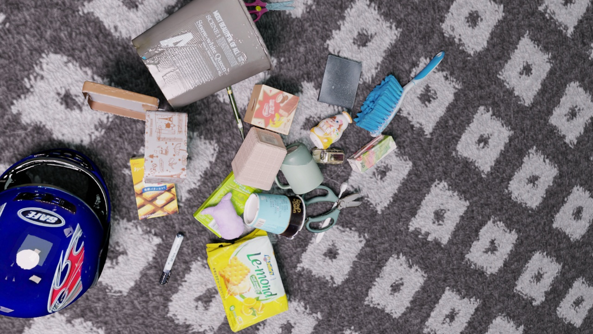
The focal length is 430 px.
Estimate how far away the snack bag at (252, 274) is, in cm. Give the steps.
Endpoints: (236, 240), (263, 320)
Actual size ~ 21.1 cm
Size in pixels = sqrt((263 - 236)**2 + (320 - 240)**2) = 84 px
Distance from the camera = focal length * actual size / size in pixels = 430 * 21.1 / 84 = 108.0 cm
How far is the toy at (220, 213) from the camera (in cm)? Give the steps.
Endpoints: (217, 204), (239, 237)
Actual size ~ 9.2 cm
Size in pixels = sqrt((239 - 217)**2 + (237 - 204)**2) = 40 px
Distance from the camera = focal length * actual size / size in pixels = 430 * 9.2 / 40 = 98.9 cm
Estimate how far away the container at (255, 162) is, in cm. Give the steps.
Endpoints: (271, 131), (246, 185)
Actual size ~ 13.7 cm
Size in pixels = sqrt((271 - 246)**2 + (185 - 131)**2) = 60 px
Distance from the camera = focal length * actual size / size in pixels = 430 * 13.7 / 60 = 98.2 cm
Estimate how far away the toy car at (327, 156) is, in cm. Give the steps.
Endpoints: (312, 155), (344, 156)
Actual size ~ 8.3 cm
Size in pixels = sqrt((344 - 312)**2 + (156 - 155)**2) = 32 px
Distance from the camera = focal length * actual size / size in pixels = 430 * 8.3 / 32 = 111.5 cm
